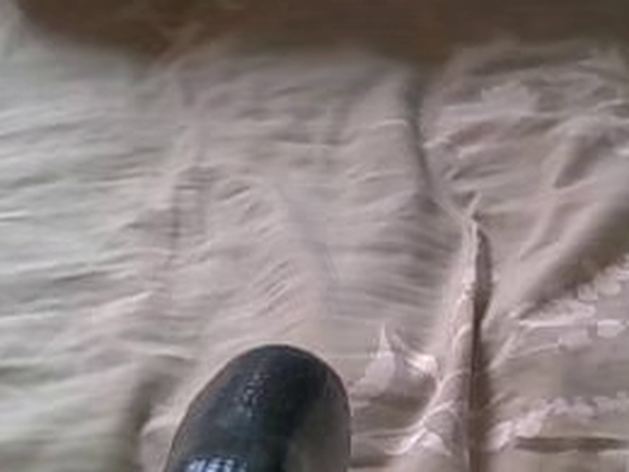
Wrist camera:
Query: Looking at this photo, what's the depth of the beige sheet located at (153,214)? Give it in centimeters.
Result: 51.5 centimeters
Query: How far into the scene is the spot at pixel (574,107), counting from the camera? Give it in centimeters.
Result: 53.8 centimeters
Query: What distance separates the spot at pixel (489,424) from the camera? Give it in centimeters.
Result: 37.6 centimeters
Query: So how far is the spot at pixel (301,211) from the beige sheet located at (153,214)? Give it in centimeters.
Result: 7.6 centimeters
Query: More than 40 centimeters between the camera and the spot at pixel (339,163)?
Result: yes
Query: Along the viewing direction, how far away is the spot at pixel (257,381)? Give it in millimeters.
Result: 88 millimeters
